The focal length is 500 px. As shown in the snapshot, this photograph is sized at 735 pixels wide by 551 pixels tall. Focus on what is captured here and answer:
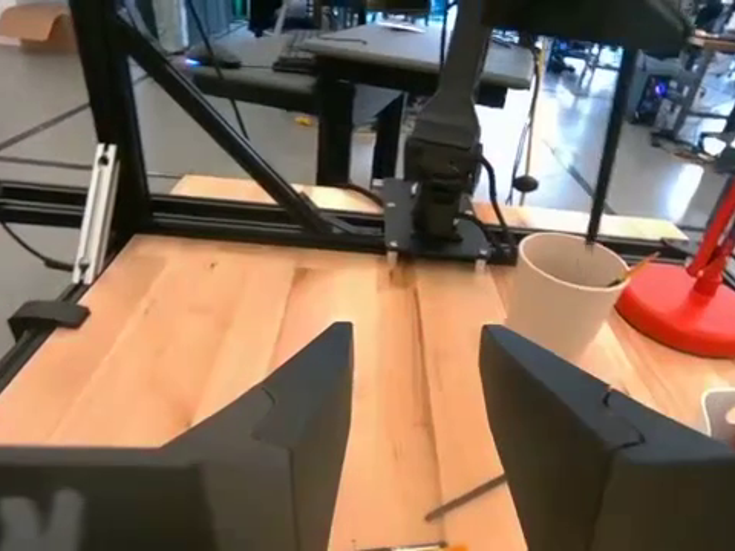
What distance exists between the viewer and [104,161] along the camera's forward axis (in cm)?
53.8

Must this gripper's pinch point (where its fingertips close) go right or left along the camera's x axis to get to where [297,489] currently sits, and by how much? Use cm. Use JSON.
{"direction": "left", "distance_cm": 2.1}

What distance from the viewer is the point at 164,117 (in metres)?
3.470

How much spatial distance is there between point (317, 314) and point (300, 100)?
2.248 ft

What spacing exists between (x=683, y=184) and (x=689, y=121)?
1.392 m

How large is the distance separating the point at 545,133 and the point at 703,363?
4102 millimetres

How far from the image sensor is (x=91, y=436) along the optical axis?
1.167 ft

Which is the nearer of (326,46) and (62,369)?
(62,369)

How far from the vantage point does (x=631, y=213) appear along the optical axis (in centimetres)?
293.7

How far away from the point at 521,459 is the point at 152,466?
0.065 meters

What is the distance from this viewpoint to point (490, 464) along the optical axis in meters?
0.365

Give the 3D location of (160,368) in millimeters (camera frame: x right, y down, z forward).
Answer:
(-174, 78, 417)

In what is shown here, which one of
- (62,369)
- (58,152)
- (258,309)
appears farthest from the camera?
(58,152)

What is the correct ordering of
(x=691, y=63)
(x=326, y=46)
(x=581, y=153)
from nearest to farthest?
(x=326, y=46), (x=581, y=153), (x=691, y=63)

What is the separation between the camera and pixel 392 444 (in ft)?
1.222

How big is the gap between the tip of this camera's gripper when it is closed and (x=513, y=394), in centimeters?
2.7

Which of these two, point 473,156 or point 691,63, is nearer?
point 473,156

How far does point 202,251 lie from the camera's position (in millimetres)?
577

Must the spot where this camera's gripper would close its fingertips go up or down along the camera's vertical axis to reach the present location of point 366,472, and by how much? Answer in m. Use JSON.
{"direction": "down", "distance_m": 0.121}

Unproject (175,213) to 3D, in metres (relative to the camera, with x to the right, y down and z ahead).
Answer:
(-0.237, -0.077, 0.616)

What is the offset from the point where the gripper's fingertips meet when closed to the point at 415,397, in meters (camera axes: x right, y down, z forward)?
(0.028, 0.083, 0.306)

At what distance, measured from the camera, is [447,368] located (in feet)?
1.475

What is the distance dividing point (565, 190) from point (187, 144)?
2.375m

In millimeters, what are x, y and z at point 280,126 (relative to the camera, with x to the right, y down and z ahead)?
(-594, -1028, 3425)

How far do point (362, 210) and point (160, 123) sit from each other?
3133 millimetres

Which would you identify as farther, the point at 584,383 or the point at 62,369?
the point at 62,369

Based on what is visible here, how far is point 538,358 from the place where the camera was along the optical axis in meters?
0.085
